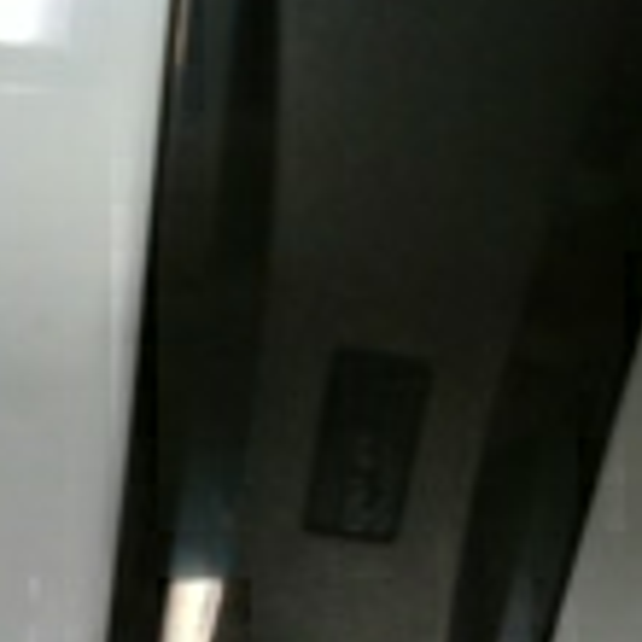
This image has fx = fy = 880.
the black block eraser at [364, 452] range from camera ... 0.091 m
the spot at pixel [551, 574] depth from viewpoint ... 0.093 m
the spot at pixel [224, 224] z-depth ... 0.086 m
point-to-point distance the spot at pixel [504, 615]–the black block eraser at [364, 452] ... 0.025 m
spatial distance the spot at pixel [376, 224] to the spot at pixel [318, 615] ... 0.044 m
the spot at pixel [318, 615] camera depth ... 0.097 m
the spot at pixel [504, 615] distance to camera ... 0.095 m
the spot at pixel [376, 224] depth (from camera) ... 0.083 m
